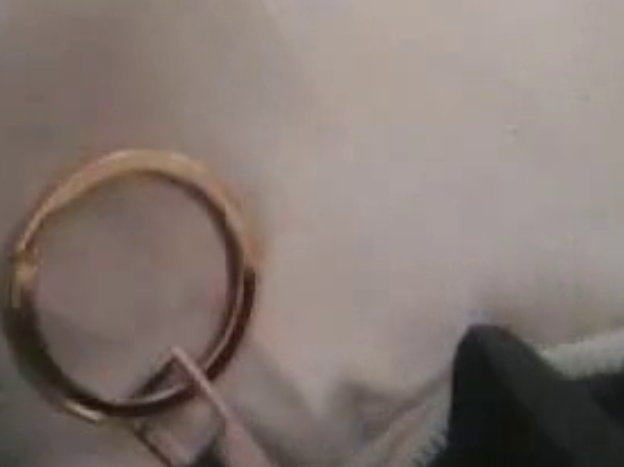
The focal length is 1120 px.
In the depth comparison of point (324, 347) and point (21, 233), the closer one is point (21, 233).
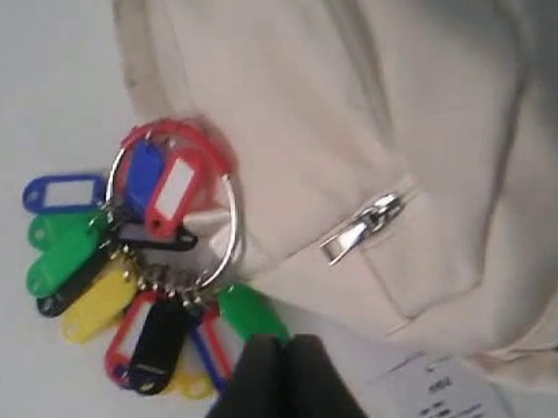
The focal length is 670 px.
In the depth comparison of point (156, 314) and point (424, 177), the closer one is point (424, 177).
